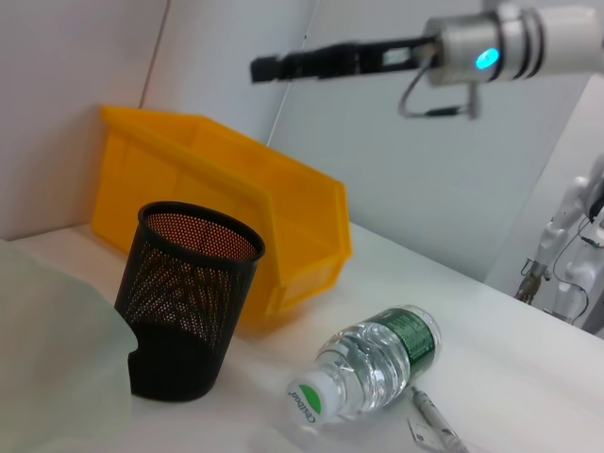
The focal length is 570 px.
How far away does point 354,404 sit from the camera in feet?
1.236

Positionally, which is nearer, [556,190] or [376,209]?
[376,209]

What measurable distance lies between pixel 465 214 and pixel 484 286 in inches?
4.20

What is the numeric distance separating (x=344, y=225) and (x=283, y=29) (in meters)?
0.373

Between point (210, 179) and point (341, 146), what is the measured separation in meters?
0.470

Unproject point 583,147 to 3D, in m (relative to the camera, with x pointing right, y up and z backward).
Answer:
(1.108, 0.314, -2.233)

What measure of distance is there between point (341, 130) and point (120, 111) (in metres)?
0.444

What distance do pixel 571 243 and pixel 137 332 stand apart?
1.886 metres

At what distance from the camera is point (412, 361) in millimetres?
426

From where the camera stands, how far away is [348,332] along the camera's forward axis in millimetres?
415

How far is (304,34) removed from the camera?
874mm

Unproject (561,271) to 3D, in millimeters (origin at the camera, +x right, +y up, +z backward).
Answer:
(970, -154, -2120)

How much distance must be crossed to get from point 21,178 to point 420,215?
1.881ft

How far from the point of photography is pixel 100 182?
51.8cm

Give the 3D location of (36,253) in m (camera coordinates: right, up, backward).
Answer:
(-0.209, -0.020, -0.468)

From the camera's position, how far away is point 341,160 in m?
0.896

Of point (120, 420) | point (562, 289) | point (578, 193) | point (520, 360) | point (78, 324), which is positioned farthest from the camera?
point (578, 193)

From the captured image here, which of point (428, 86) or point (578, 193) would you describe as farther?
point (578, 193)

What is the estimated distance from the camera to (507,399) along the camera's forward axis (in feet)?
1.705

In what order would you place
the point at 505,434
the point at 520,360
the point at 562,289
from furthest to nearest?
the point at 562,289 > the point at 520,360 > the point at 505,434

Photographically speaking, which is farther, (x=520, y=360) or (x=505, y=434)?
(x=520, y=360)

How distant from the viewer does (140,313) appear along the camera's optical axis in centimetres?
34.6

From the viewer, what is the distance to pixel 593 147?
7.277 ft
